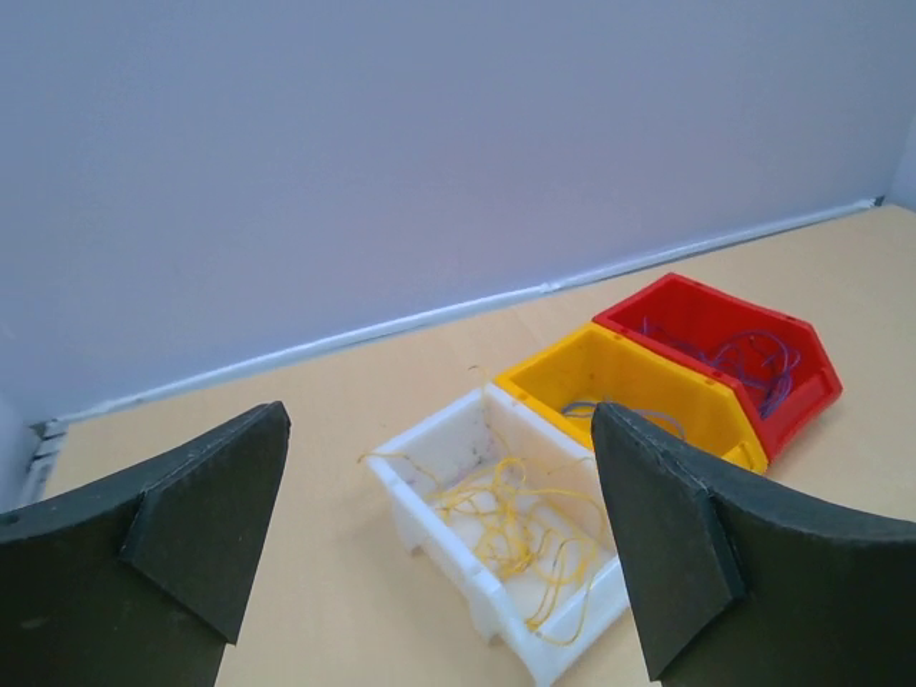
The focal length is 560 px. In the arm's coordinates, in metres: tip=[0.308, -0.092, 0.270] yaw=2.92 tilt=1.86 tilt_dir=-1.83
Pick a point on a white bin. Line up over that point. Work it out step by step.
White bin: at (455, 442)
Spot straight below the gripper: below the image
Gap right in the image ≈ -0.026 m
Gap up in the image ≈ 0.209 m
Image right, in the arm's axes = (cos(yaw), sin(yaw)) = (cos(2.92), sin(2.92)) = (-0.976, 0.220)
Image up, in the arm's axes = (-sin(yaw), cos(yaw)) = (-0.220, -0.976)
Move = gap right × image right + gap up × image up = -0.026 × (-0.976, 0.220) + 0.209 × (-0.220, -0.976) = (-0.021, -0.210) m
Target = tip + move = (0.308, -0.092) + (-0.021, -0.210) = (0.287, -0.302) m
Distance to move = √((-0.021)² + (-0.210)²) = 0.211 m
Lined up already (within 0.02 m)? 0.211 ≥ 0.02, so no
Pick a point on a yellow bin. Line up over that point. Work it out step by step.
Yellow bin: at (596, 364)
Spot straight below the gripper: below the image
Gap right in the image ≈ 0.102 m
Gap up in the image ≈ 0.299 m
Image right, in the arm's axes = (cos(yaw), sin(yaw)) = (cos(2.92), sin(2.92)) = (-0.976, 0.220)
Image up, in the arm's axes = (-sin(yaw), cos(yaw)) = (-0.220, -0.976)
Move = gap right × image right + gap up × image up = 0.102 × (-0.976, 0.220) + 0.299 × (-0.220, -0.976) = (-0.165, -0.269) m
Target = tip + move = (0.308, -0.092) + (-0.165, -0.269) = (0.143, -0.361) m
Distance to move = √((-0.165)² + (-0.269)²) = 0.316 m
Lined up already (within 0.02 m)? 0.316 ≥ 0.02, so no
